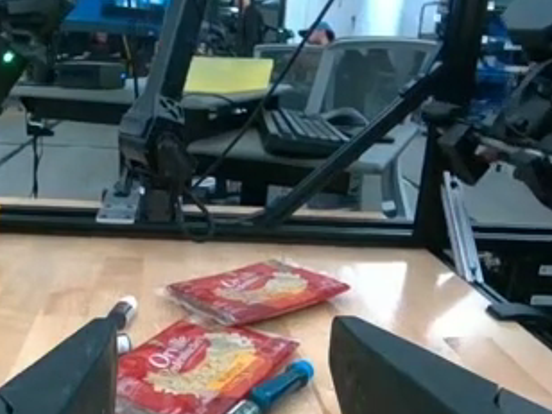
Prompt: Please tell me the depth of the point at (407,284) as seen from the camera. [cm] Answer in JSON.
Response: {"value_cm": 67.2}

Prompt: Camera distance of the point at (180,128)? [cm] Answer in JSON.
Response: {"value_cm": 74.4}

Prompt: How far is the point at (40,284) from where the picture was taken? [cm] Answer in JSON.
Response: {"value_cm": 56.3}

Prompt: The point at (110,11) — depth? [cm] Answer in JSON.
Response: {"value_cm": 114.5}

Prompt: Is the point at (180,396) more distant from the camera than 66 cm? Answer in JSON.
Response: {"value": false}

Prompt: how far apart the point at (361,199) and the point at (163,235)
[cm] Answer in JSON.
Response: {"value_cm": 49.4}

